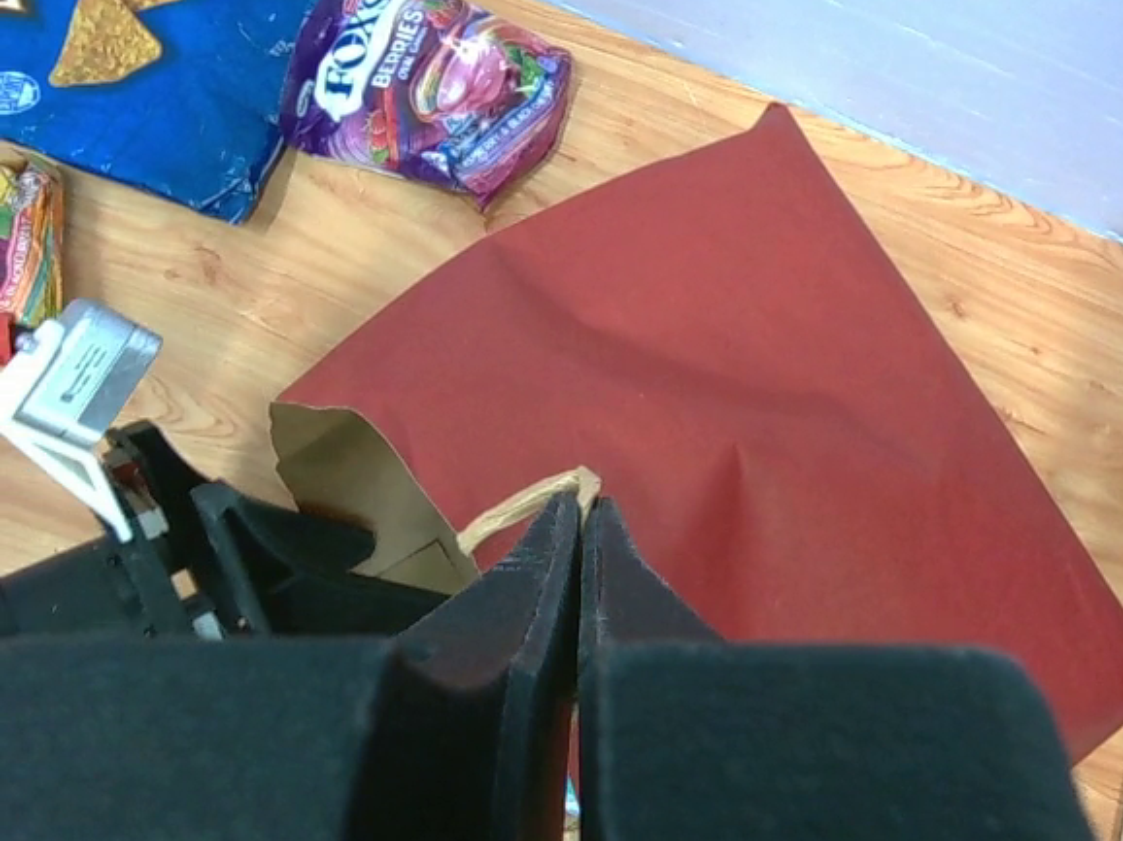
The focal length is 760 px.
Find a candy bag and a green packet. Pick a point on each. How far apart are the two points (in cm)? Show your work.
Candy bag: at (412, 82), depth ≈ 42.5 cm
Green packet: at (32, 197), depth ≈ 39.2 cm
Gap in the image plane ≈ 20.5 cm
Depth gap = 42.5 − 39.2 = 3.3 cm
Straight-line distance = √(gap in the image plane² + depth gap²) = √(20.5² + 3.3²) = 20.8 cm
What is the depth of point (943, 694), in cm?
3.2
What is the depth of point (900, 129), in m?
0.472
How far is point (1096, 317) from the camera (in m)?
0.477
